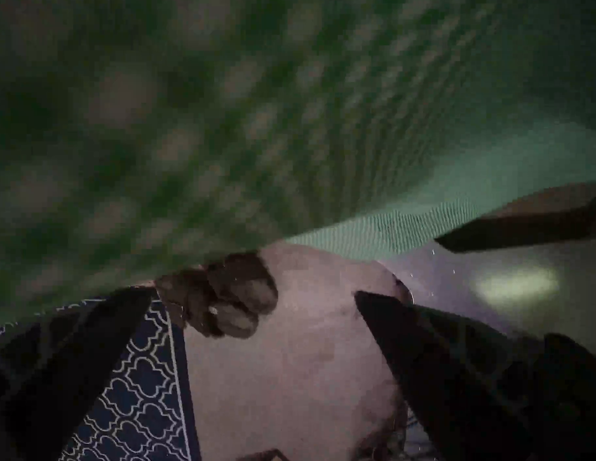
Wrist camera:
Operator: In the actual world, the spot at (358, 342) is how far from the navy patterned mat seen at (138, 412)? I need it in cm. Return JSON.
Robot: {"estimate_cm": 61.2}
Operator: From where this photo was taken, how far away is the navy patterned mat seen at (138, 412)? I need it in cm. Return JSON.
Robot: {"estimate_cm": 77.4}
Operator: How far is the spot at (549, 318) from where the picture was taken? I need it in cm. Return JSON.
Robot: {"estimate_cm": 64.6}
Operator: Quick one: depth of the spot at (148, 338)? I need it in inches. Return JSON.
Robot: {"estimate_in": 28.8}
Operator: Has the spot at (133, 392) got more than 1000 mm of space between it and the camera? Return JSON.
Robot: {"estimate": false}
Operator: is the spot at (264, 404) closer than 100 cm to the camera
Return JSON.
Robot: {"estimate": true}
